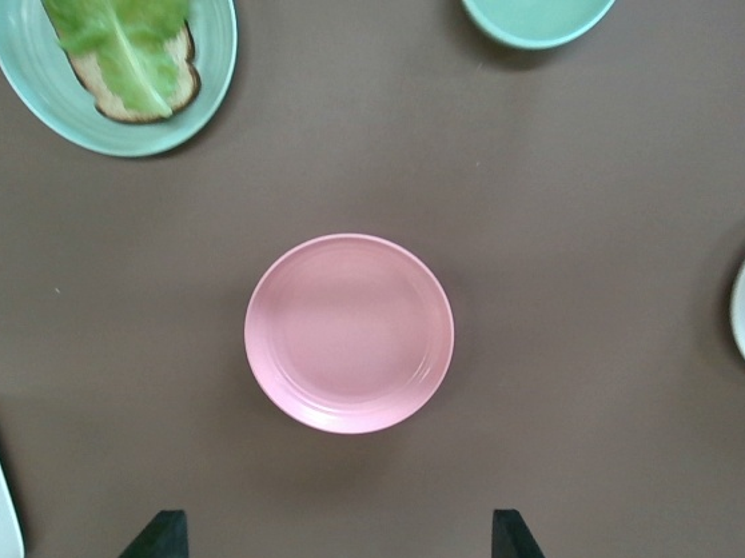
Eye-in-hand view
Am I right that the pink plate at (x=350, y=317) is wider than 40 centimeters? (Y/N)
N.
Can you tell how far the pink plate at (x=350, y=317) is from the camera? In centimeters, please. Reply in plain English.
The distance between the lens and the pink plate at (x=350, y=317) is 51 centimeters.
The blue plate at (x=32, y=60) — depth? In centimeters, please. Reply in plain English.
The blue plate at (x=32, y=60) sits 44 centimeters from the camera.
